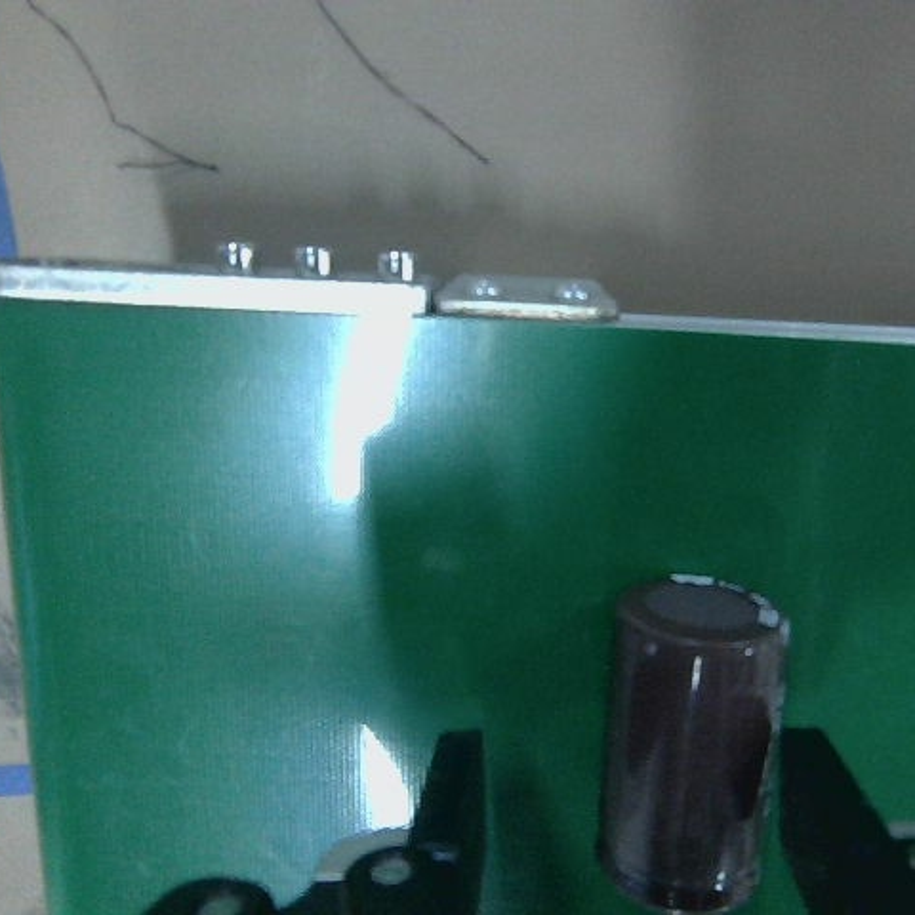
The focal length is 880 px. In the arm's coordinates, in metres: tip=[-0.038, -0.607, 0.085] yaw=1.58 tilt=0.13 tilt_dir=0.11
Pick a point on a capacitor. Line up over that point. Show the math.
Capacitor: pixel (692, 748)
Spot straight below the gripper: (628, 777)
Offset right in the picture ~ 0.009 m
Offset up in the picture ~ 0.014 m
Picture right, in the arm's axes = (cos(yaw), sin(yaw)) = (cos(1.58), sin(1.58)) = (-0.009, 1.000)
Picture up, in the arm's axes = (-sin(yaw), cos(yaw)) = (-1.000, -0.009)
Move = offset right * picture right + offset up * picture up = 0.009 * (-0.009, 1.000) + 0.014 * (-1.000, -0.009) = (-0.014, 0.009) m
Goal = tip + move = (-0.038, -0.607) + (-0.014, 0.009) = (-0.052, -0.598) m
Length of the move = sqrt((-0.014)**2 + 0.009**2) = 0.017 m
Already lined up (within 0.02 m)? 0.017 < 0.02, so yes
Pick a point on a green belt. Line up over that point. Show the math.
Green belt: pixel (193, 536)
Spot straight below the gripper: (628, 777)
Offset right in the picture ~ -0.080 m
Offset up in the picture ~ 0.043 m
Picture right, in the arm's axes = (cos(yaw), sin(yaw)) = (cos(1.58), sin(1.58)) = (-0.009, 1.000)
Picture up, in the arm's axes = (-sin(yaw), cos(yaw)) = (-1.000, -0.009)
Move = offset right * picture right + offset up * picture up = -0.080 * (-0.009, 1.000) + 0.043 * (-1.000, -0.009) = (-0.042, -0.080) m
Goal = tip + move = (-0.038, -0.607) + (-0.042, -0.080) = (-0.080, -0.687) m
Length of the move = sqrt((-0.042)**2 + (-0.080)**2) = 0.090 m
Already lined up (within 0.02 m)? 0.090 >= 0.02, so no
